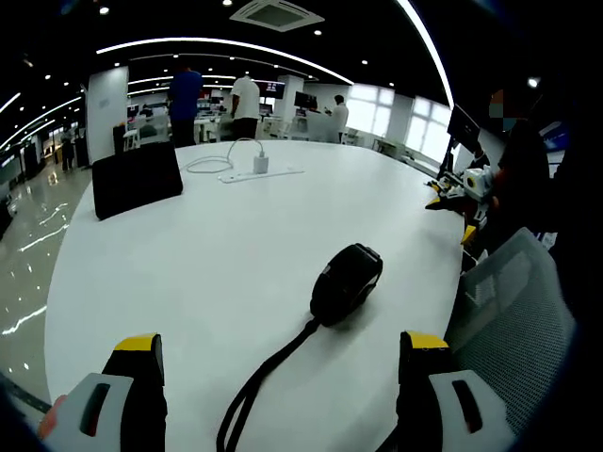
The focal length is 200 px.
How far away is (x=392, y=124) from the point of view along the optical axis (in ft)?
15.178

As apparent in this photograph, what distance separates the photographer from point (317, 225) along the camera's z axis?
39.1 cm

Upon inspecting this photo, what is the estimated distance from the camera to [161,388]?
54 mm

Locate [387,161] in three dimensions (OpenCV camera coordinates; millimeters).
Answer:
(766, -617, 1389)

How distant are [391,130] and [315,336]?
6.285 metres

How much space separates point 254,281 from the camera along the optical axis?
0.841 feet

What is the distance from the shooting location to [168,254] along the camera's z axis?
264 millimetres

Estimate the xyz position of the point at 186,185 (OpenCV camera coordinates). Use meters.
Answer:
(-0.278, -0.139, 0.465)

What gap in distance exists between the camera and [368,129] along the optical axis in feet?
17.074

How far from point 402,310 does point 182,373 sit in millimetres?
287

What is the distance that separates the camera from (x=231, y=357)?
0.169m

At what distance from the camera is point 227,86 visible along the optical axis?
16.838 feet

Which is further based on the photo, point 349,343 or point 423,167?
point 423,167

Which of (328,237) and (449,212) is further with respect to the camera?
(449,212)

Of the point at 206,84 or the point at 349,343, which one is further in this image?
the point at 206,84

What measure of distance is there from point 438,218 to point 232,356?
0.730 meters

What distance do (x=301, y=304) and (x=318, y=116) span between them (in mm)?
1746
